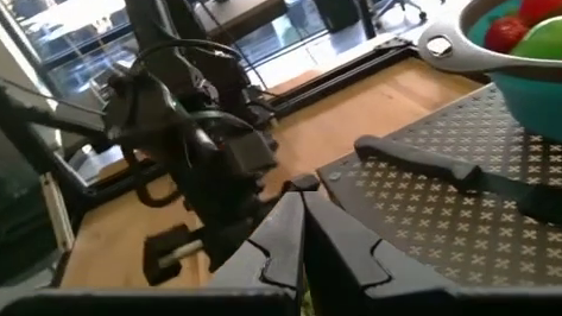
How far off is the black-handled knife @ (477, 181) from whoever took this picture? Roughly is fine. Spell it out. Twenty-six centimetres
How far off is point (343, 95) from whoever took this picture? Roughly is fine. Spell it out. Seventy-five centimetres
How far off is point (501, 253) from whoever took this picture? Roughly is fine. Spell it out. Twenty-one centimetres
